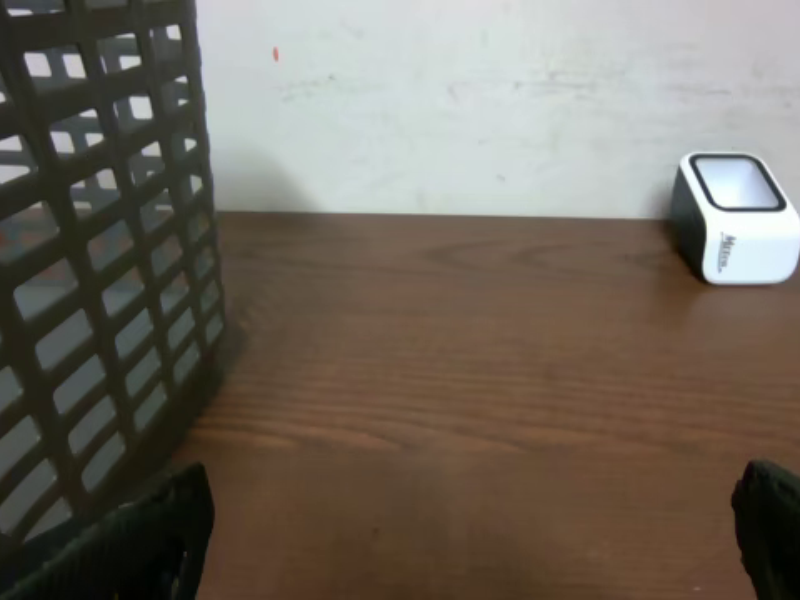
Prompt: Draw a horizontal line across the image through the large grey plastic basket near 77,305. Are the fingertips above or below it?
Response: below

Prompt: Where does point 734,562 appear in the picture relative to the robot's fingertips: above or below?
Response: below

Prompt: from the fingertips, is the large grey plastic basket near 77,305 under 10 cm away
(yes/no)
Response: no

